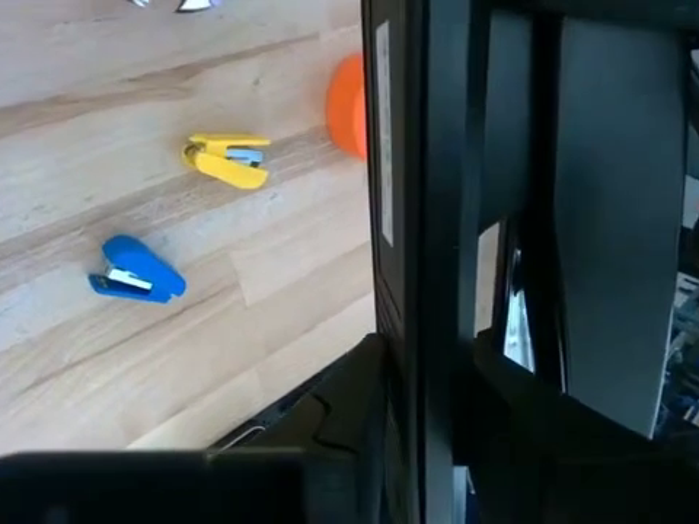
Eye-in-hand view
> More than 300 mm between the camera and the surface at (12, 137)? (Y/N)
N
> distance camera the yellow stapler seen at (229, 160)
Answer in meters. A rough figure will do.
0.23 m
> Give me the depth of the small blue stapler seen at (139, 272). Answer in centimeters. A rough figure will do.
22 cm
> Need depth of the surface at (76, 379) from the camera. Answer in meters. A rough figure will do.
0.24 m
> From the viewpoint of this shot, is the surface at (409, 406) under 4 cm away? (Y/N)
N
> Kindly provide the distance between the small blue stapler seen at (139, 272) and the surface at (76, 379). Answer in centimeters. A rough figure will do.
7 cm
